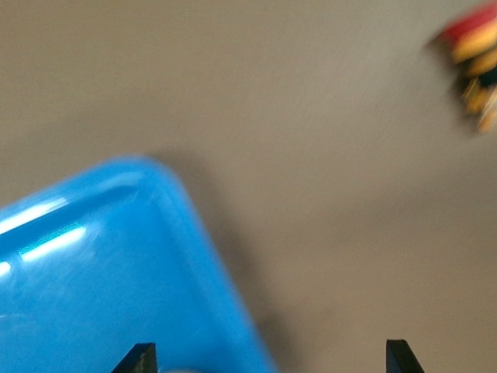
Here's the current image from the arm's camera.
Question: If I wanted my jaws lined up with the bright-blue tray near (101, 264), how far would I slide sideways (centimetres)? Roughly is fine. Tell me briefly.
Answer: 12 centimeters to the left, roughly.

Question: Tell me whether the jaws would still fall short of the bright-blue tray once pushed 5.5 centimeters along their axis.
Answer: yes

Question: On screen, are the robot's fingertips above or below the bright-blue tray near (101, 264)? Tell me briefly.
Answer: In the picture, the robot's fingertips are below the bright-blue tray near (101, 264).

